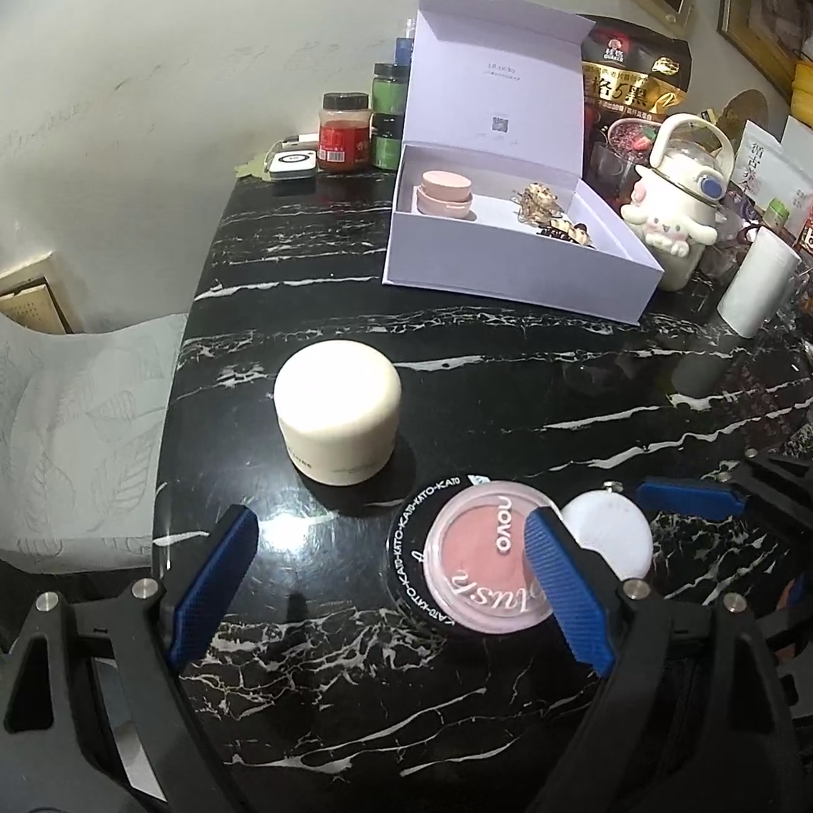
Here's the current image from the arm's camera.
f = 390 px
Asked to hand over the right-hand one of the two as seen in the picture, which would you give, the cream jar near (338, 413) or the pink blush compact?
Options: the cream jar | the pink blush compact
the pink blush compact
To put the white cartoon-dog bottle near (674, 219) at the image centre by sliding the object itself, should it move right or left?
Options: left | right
left
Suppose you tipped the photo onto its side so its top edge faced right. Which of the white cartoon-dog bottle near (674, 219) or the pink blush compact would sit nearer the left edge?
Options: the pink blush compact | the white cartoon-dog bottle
the pink blush compact
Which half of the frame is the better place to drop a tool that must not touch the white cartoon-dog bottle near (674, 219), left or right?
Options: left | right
left
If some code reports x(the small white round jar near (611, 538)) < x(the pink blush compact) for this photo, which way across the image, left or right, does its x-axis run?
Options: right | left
left
